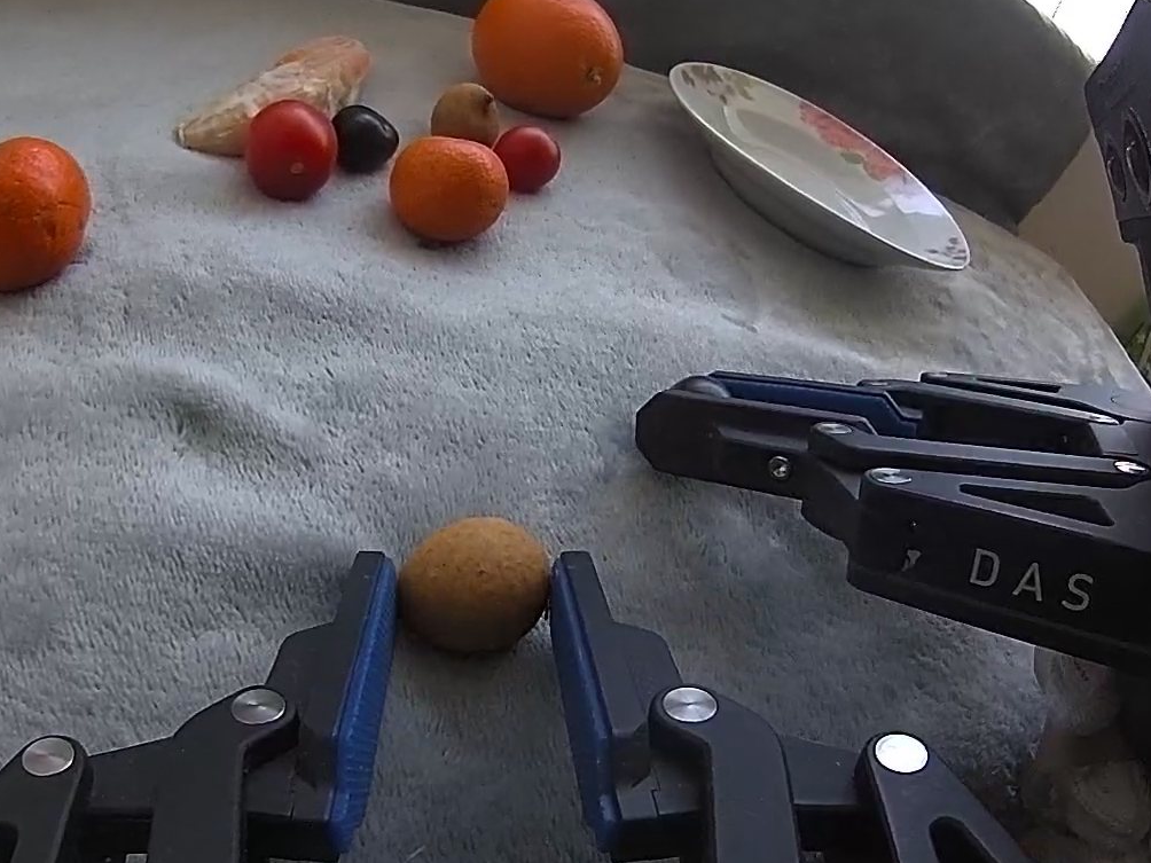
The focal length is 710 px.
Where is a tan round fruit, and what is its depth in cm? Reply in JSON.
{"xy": [477, 582], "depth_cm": 11.4}
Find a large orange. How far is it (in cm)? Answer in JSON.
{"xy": [547, 49], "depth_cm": 26.6}
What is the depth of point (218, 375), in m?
0.147
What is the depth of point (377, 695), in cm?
9.1
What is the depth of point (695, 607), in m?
0.137
